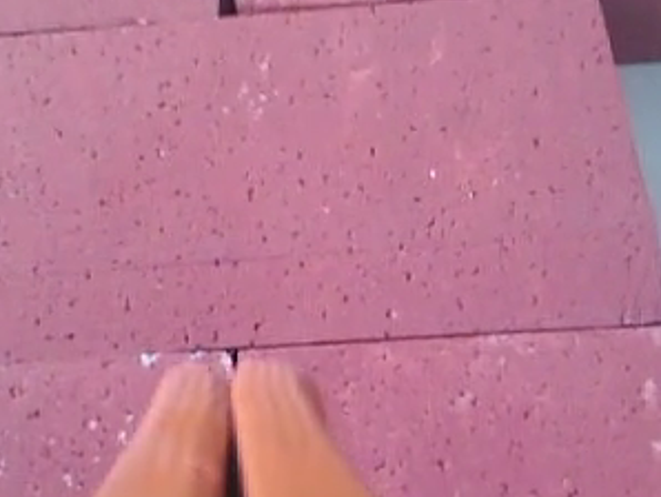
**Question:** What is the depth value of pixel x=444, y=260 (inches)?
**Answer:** Pixel x=444, y=260 sits about 12.9 in away.

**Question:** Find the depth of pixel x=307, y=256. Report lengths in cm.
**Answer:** It's 33.0 cm away.

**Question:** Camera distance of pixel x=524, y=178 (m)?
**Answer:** It's 0.339 m away.

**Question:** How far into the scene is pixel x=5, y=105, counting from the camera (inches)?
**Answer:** The camera is 14.0 in from pixel x=5, y=105.

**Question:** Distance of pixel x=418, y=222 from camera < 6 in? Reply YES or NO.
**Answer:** NO

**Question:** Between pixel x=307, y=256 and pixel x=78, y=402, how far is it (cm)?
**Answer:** That's roughly 7.9 cm.

